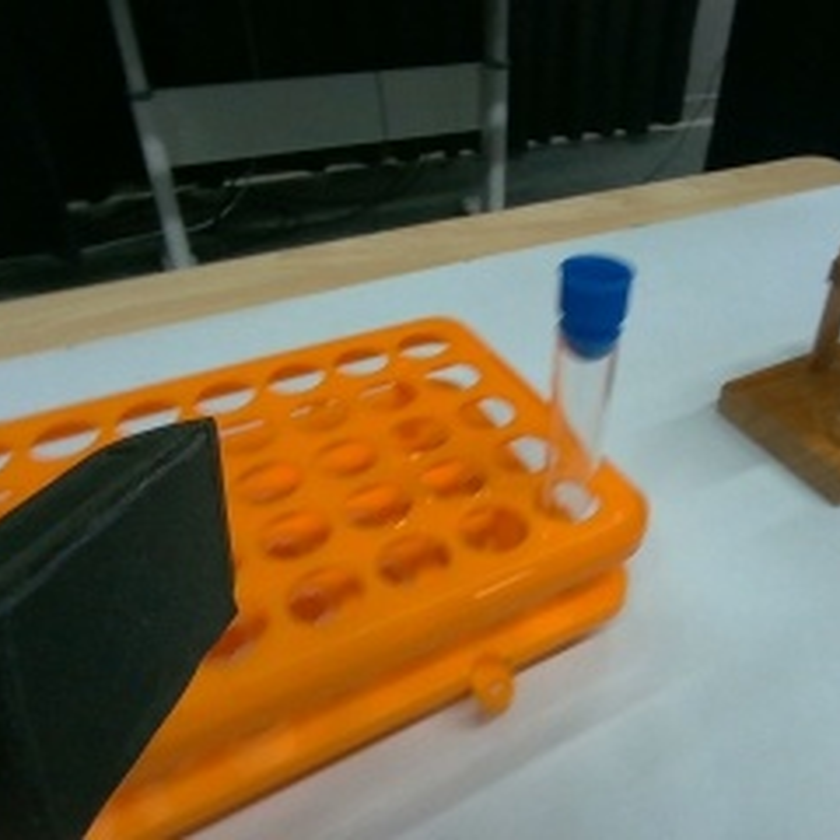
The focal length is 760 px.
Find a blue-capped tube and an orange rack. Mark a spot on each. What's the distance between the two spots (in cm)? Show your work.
Blue-capped tube: at (596, 274), depth ≈ 16.5 cm
Orange rack: at (418, 582), depth ≈ 18.4 cm
Offset in the image plane ≈ 8.2 cm
Depth offset = 18.4 - 16.5 = 1.9 cm
Distance = √(offset in the image plane² + depth offset²) = √(8.2² + 1.9²) = 8.4 cm
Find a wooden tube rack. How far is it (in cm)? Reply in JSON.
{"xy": [813, 404], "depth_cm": 30.6}
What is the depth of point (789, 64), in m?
1.312
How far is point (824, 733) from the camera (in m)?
0.208
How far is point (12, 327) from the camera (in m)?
0.384
